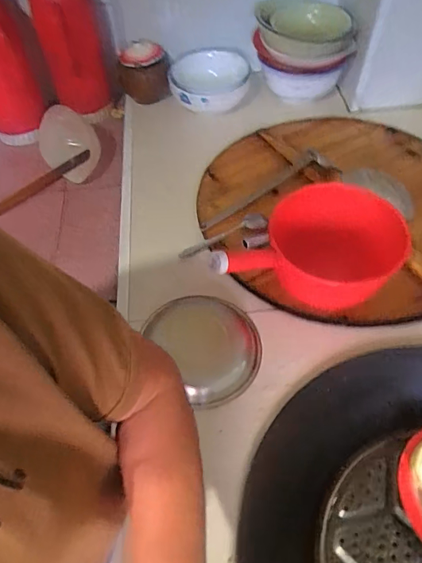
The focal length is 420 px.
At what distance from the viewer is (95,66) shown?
1020mm

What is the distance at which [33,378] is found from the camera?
24.5 centimetres

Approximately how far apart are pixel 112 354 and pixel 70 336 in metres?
0.046

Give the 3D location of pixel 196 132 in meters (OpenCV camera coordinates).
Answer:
(-0.037, -0.375, 1.070)

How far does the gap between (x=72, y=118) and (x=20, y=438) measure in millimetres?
850

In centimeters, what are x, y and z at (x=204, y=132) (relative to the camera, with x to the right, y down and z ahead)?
(-1.8, -37.1, 106.1)

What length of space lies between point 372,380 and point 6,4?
3.394 ft

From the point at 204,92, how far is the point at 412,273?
599mm

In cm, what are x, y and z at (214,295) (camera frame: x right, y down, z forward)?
(0.5, 2.4, 71.3)

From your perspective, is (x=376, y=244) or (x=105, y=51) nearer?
(x=376, y=244)

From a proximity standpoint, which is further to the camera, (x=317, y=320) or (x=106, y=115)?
(x=106, y=115)

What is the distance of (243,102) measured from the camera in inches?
37.87

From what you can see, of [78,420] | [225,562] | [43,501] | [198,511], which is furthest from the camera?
[225,562]

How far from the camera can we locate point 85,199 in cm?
89.4

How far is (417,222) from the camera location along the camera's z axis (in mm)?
789

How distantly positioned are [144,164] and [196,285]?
2.191 feet

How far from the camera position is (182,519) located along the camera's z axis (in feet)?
1.097

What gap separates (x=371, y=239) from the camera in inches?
27.15

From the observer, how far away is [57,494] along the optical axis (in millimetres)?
268

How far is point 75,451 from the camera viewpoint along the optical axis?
0.285 meters

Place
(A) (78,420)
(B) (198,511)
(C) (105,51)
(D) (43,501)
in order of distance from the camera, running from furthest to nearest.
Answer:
(C) (105,51) > (B) (198,511) > (A) (78,420) > (D) (43,501)

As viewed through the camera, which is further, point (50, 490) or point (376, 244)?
point (376, 244)

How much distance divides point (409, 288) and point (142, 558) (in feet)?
1.829
